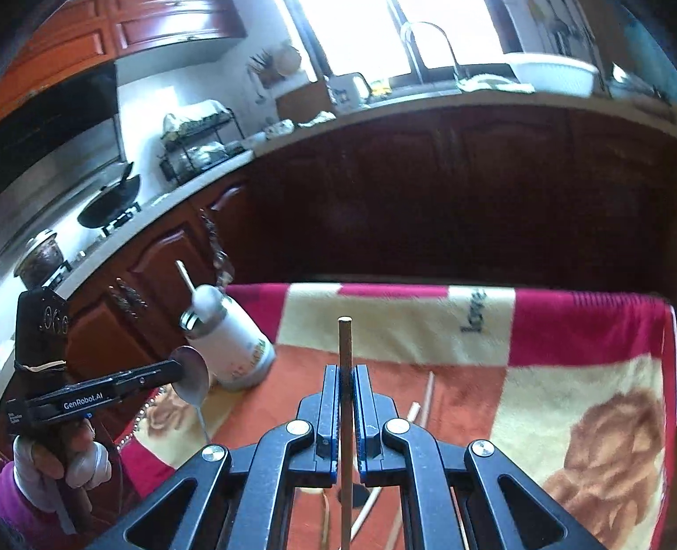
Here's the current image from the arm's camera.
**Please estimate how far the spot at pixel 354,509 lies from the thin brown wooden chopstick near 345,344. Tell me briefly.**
Roughly 210 millimeters in a straight line.

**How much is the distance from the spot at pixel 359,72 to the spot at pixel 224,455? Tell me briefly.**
Straight line: 1460 millimeters.

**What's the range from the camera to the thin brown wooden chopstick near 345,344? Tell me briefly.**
About 114 millimeters.

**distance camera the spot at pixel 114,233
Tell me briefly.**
Somewhere near 644 millimeters.

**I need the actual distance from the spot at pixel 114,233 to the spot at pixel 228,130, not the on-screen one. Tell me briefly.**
It's about 1125 millimeters.

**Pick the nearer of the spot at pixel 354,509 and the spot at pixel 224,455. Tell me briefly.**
The spot at pixel 224,455 is closer.

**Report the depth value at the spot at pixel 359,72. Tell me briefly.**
The spot at pixel 359,72 sits about 1067 millimeters away.

